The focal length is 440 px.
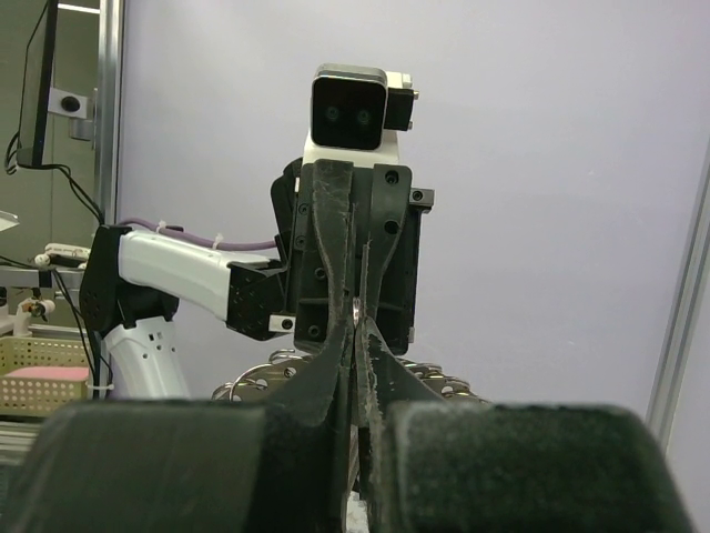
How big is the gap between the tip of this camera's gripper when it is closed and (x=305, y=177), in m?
0.12

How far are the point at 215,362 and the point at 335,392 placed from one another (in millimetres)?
740

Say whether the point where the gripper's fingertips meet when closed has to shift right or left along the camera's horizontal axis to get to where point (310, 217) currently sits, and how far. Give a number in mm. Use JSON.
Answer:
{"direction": "left", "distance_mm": 26}

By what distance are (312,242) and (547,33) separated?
0.69 meters

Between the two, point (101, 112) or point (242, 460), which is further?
point (101, 112)

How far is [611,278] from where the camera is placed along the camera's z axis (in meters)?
0.78

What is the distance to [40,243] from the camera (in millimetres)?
2148

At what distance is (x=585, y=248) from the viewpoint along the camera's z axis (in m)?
0.76

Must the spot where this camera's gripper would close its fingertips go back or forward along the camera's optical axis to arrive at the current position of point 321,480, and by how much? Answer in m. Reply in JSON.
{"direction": "back", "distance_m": 0.094}

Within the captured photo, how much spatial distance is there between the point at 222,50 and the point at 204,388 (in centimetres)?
57.1

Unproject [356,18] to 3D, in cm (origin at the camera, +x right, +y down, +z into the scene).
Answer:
(-0.4, -40.6, 69.1)

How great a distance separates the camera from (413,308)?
23.6 centimetres

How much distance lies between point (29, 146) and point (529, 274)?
0.78m

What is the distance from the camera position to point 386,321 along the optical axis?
0.23 meters

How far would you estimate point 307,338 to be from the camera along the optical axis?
0.22 meters

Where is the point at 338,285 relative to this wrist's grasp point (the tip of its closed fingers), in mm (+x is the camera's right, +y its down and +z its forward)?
(-8, -13, 32)

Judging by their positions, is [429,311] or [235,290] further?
[429,311]

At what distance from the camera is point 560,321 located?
2.569 ft

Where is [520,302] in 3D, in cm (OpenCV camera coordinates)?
(28.9, 5.6, 77.5)

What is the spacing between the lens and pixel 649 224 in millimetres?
762

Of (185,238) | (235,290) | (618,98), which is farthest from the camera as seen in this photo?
(618,98)

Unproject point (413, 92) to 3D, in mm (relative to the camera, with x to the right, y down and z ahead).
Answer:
(31, -101, 245)

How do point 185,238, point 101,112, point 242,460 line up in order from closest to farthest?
point 242,460 → point 185,238 → point 101,112

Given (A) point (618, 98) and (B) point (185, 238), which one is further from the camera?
(A) point (618, 98)

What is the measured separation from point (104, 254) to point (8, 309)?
100.5 cm

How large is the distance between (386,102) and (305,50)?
1.743 feet

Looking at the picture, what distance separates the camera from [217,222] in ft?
2.40
